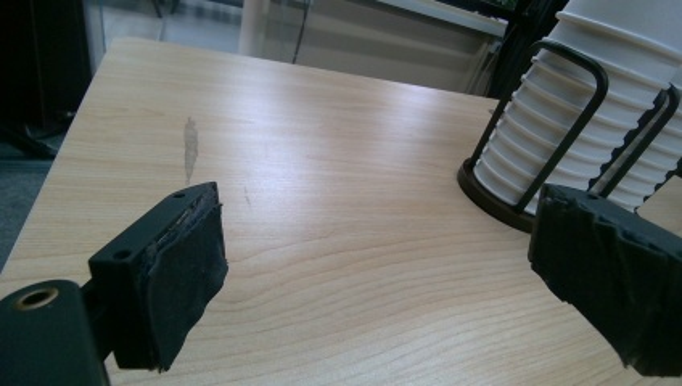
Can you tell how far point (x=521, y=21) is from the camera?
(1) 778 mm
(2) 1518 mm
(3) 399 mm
(2) 1518 mm
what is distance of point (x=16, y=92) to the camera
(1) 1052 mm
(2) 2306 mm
(1) 1052 mm
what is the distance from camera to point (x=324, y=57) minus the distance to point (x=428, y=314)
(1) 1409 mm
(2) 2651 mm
(1) 1409 mm
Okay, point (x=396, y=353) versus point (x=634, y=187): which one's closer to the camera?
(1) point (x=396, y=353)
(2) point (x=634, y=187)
(1) point (x=396, y=353)
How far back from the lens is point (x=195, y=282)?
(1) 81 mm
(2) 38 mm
(1) 81 mm
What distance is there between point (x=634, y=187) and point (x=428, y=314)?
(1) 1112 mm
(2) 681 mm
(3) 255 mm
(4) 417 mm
(3) 255 mm
